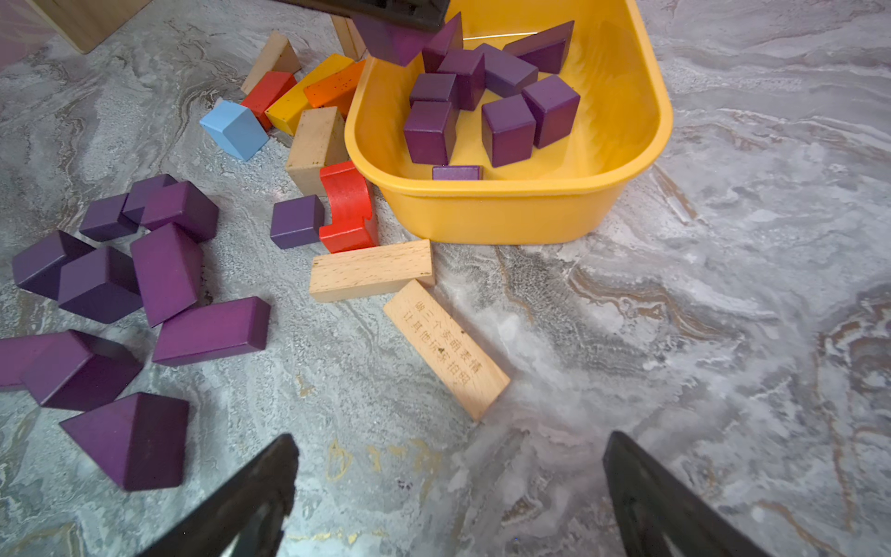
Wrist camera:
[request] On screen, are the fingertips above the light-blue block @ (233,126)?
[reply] No.
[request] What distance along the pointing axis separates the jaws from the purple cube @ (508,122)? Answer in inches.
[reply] Still 6.4 inches.
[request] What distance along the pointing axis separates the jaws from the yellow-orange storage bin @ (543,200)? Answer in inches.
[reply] Still 3.3 inches.
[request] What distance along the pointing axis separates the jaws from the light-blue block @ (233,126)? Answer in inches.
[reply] Still 8.2 inches.
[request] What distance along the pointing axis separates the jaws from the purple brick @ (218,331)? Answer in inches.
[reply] Still 3.3 inches.
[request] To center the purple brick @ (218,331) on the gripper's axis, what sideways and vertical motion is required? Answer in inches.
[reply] To center the purple brick @ (218,331) on the tool axis, the gripper moves 5.3 inches left and 0.9 inches down.
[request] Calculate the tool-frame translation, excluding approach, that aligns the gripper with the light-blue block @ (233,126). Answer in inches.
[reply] To center the light-blue block @ (233,126) on the tool axis, the gripper moves 6.8 inches left and 2.9 inches up.
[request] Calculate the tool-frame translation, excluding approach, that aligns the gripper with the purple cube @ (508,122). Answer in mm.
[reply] To line the gripper up with the purple cube @ (508,122) in its own frame, it should move 39 millimeters right and 78 millimeters up.
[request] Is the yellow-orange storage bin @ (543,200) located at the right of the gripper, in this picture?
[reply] Yes
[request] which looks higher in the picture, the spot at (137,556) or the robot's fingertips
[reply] The robot's fingertips are higher in the picture.
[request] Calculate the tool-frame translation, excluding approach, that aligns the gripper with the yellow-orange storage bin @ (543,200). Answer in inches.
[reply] It's 1.8 inches right and 2.0 inches up in the gripper's frame.
